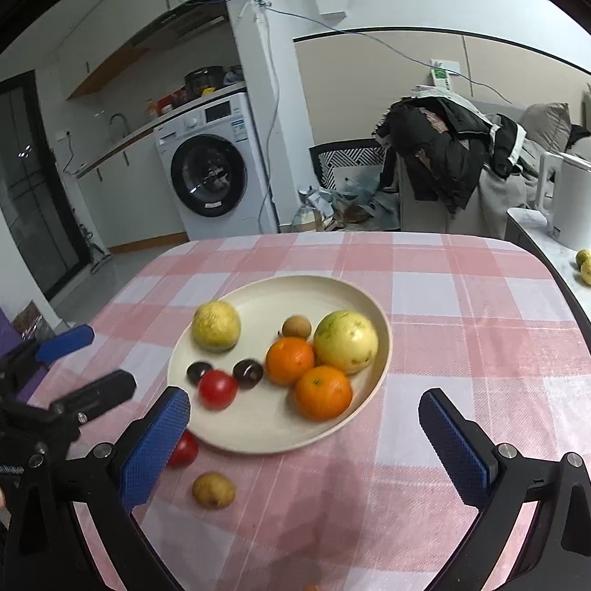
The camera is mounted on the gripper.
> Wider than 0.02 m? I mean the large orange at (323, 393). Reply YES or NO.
YES
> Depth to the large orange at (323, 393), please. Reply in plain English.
Relative to the camera, the large orange at (323, 393) sits at a depth of 0.18 m.
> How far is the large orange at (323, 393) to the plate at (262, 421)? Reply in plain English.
The estimated distance from the plate at (262, 421) to the large orange at (323, 393) is 0.06 m.
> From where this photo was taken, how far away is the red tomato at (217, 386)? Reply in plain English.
The red tomato at (217, 386) is at a depth of 0.21 m.
